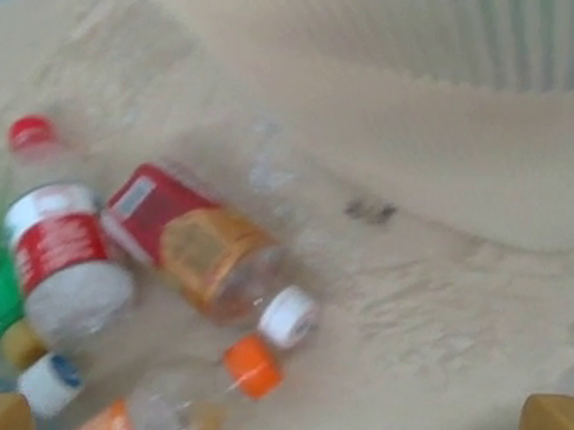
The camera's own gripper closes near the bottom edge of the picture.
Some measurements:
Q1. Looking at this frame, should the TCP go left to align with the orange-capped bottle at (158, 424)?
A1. Yes.

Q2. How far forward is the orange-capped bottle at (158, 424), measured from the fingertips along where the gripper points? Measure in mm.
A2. Approx. 179 mm.

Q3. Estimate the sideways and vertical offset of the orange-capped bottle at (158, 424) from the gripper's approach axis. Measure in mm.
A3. 60 mm left, then 189 mm down.

